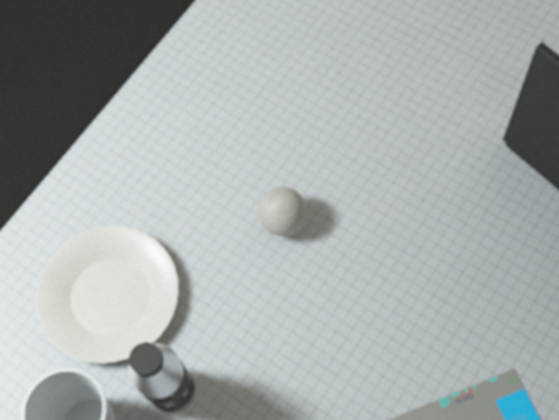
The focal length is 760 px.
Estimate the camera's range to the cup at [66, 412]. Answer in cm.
Roughly 80.2 cm.
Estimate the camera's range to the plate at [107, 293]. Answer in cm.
Roughly 85.8 cm.
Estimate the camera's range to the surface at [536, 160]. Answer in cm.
Roughly 88.5 cm.
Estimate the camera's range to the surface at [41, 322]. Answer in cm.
Roughly 83.1 cm.
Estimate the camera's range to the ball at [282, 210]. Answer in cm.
Roughly 83.8 cm.
